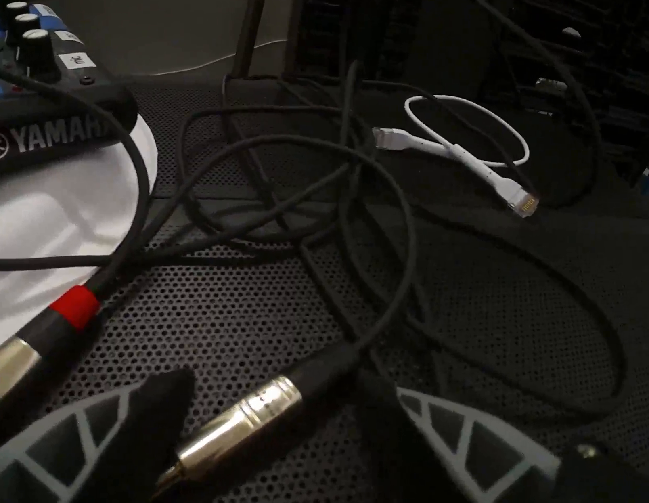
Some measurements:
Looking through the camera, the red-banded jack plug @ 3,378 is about 89 mm away.
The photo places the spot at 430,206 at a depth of 211 mm.
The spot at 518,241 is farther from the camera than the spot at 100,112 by 72 mm.
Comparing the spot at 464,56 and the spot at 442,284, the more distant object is the spot at 464,56.
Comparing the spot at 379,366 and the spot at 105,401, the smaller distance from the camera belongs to the spot at 105,401.
